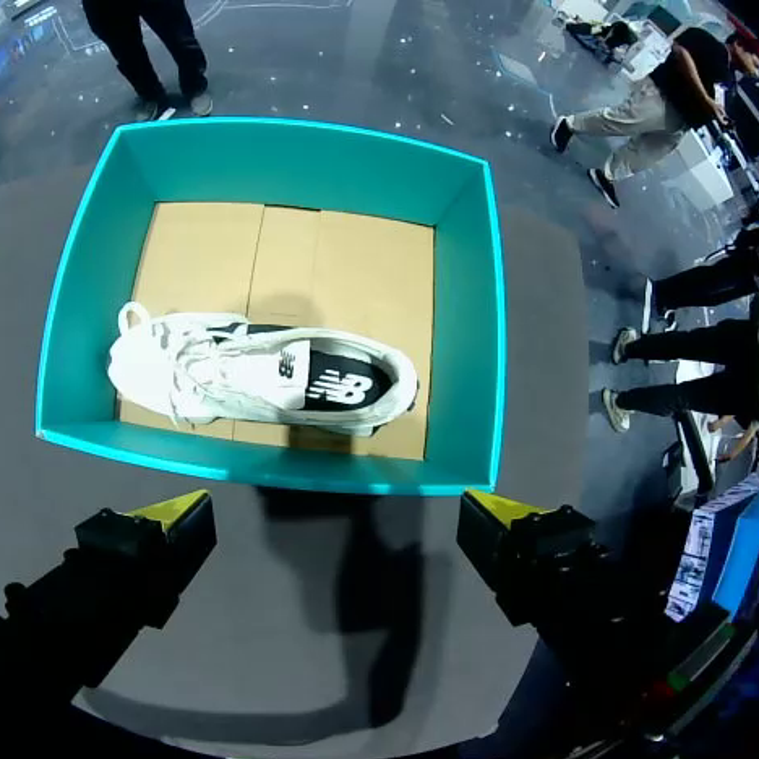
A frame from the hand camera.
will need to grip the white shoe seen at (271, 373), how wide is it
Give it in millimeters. My estimate is 75 mm.
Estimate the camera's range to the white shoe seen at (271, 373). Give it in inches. 10.2 in or so.
